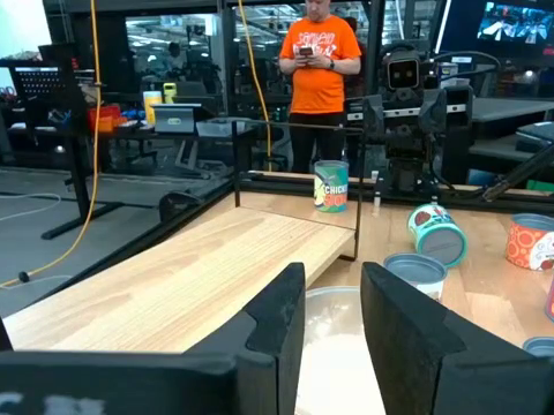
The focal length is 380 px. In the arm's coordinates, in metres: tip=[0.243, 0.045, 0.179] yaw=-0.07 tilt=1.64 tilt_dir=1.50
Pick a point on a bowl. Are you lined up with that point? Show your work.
Bowl: at (337, 384)
Where the gripper would land, going straight down: below the image
Gap right in the image ≈ 0.027 m
Gap up in the image ≈ 0.146 m
Image right, in the arm's axes = (cos(yaw), sin(yaw)) = (cos(-0.07), sin(-0.07)) = (0.998, -0.070)
Image up, in the arm's axes = (-sin(yaw), cos(yaw)) = (0.070, 0.998)
Move = gap right × image right + gap up × image up = 0.027 × (0.998, -0.070) + 0.146 × (0.070, 0.998) = (0.037, 0.144) m
New position = tip + move = (0.243, 0.045) + (0.037, 0.144) = (0.280, 0.189) m
Length of the move = √(0.037² + 0.144²) = 0.149 m
Lined up (within 0.02 m)? 0.149 ≥ 0.02, so no
